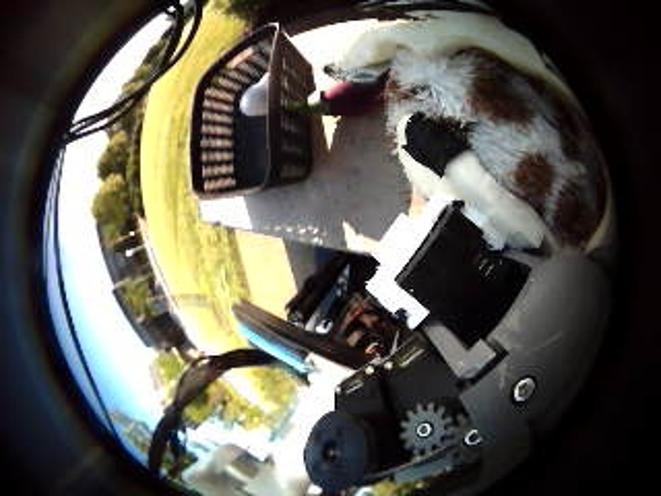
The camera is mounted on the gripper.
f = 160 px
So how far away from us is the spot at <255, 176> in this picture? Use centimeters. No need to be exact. About 38 cm.
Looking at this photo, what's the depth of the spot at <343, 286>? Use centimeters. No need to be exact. Roughly 63 cm from the viewpoint.
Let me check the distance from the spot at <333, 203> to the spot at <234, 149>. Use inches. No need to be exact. Close to 14 in.
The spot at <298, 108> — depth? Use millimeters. That's 213 mm.
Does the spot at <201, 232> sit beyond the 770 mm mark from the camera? Yes
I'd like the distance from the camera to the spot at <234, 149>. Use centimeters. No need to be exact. 38 cm or so.
